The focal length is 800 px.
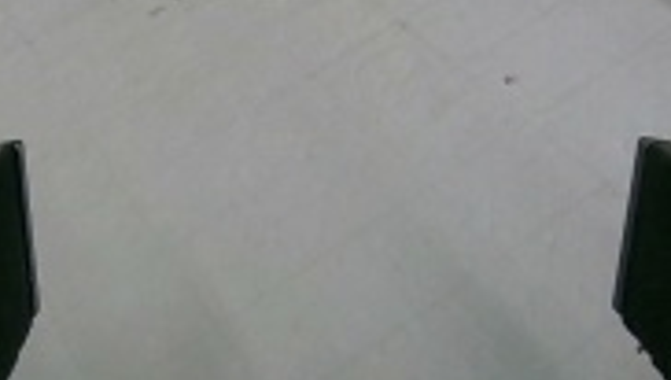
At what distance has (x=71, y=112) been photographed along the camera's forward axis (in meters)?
0.18

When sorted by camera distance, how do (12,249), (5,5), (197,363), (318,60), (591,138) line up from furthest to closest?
(5,5) → (318,60) → (591,138) → (197,363) → (12,249)

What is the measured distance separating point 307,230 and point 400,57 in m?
0.05

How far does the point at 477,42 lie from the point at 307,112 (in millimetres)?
40

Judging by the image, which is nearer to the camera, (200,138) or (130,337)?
(130,337)

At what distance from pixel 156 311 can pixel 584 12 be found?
0.11 meters

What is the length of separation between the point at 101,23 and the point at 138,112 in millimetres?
33

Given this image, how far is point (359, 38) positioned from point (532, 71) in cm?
3.8

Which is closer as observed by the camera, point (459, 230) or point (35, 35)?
point (459, 230)

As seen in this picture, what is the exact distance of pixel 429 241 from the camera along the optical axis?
0.15 m

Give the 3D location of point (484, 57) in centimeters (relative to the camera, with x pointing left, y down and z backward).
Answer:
(-3.1, -2.8, -17.3)

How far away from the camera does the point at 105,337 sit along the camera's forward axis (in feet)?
0.46

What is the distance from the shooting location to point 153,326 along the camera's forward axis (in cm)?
14.2

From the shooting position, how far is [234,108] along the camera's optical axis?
0.17m

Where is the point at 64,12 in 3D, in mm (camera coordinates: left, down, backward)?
(69, -45, -195)

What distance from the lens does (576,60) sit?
0.17 m

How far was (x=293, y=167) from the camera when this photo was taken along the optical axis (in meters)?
0.16

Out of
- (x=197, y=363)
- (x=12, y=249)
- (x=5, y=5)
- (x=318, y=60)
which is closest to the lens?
(x=12, y=249)

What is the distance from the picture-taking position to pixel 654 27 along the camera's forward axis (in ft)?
0.56

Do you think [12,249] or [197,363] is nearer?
[12,249]

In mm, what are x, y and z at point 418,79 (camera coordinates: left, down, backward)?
(-17, -23, -171)

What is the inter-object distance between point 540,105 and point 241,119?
6.1 centimetres

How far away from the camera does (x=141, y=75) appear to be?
0.18 m
